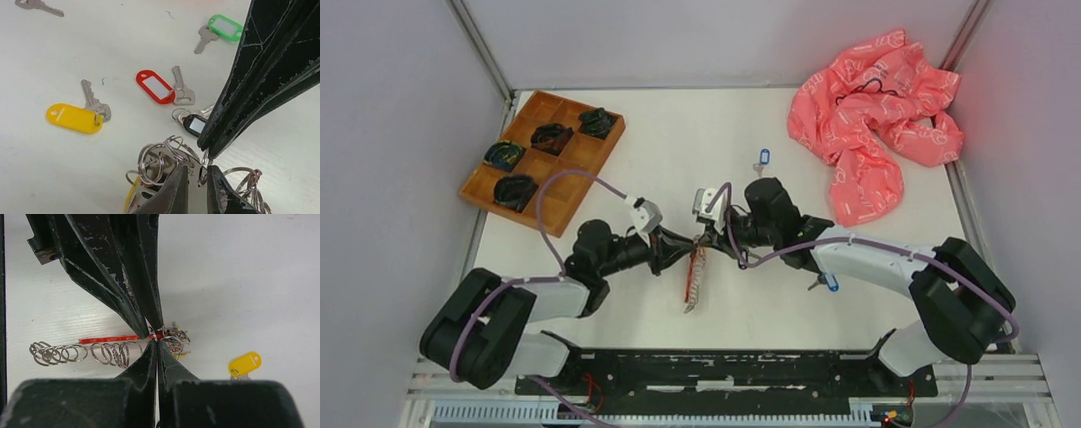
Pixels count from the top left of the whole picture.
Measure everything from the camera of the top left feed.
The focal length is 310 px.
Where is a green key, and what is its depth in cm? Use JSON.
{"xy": [222, 27], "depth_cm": 37.1}
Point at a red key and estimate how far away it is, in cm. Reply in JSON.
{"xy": [153, 86], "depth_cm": 30.6}
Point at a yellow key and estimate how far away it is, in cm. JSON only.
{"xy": [73, 118], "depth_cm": 26.5}
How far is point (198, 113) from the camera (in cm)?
30.1
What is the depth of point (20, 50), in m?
0.298
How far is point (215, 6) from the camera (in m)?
0.410
